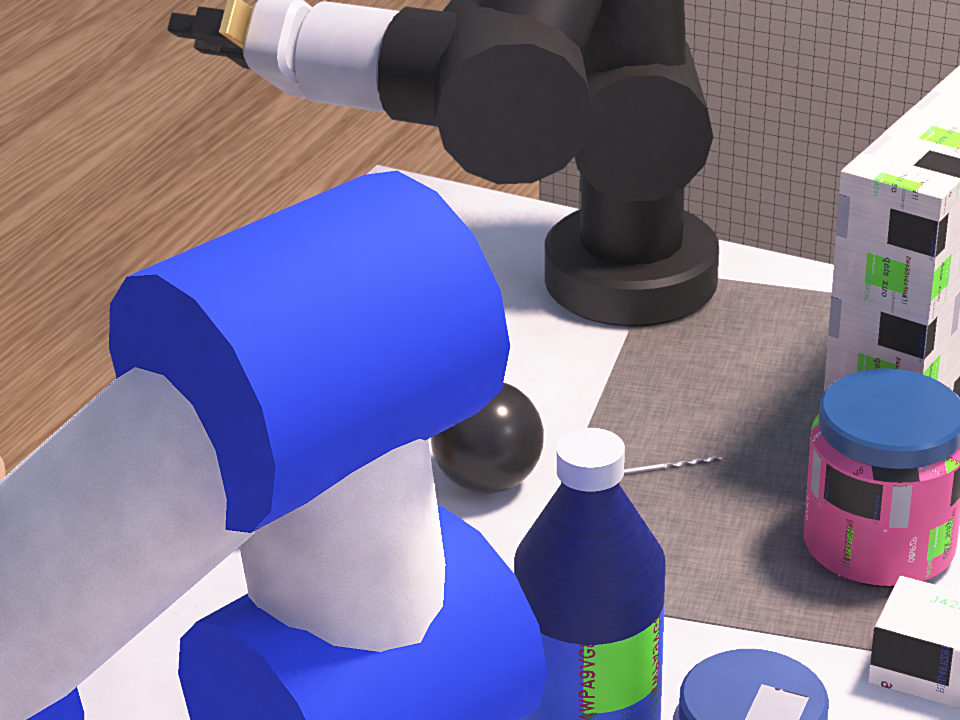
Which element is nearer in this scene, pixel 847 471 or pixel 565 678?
pixel 565 678

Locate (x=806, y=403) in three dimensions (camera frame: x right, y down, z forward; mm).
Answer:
(204, 27, 1322)

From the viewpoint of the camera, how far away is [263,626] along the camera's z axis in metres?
0.781

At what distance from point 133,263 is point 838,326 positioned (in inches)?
81.59

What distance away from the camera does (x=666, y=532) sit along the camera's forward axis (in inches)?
47.88

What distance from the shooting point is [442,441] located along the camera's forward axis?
1.223 meters

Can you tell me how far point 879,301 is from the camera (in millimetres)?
1182

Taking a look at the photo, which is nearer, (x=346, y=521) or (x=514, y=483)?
(x=346, y=521)

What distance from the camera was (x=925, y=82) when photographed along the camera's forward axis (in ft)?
5.598

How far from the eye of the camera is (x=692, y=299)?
55.22 inches

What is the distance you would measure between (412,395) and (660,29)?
63.2 cm

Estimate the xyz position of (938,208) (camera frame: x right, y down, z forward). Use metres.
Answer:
(0.244, -0.081, 1.131)

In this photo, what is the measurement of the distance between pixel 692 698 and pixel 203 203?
7.973 feet

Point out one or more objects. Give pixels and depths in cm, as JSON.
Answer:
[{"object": "bottle", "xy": [595, 589], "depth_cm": 93.7}, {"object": "jar", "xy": [884, 477], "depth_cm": 112.5}]

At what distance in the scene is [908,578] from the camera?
1118mm

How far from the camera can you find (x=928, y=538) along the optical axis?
1.149m

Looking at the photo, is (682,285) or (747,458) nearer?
(747,458)

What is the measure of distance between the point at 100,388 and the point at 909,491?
1891 mm
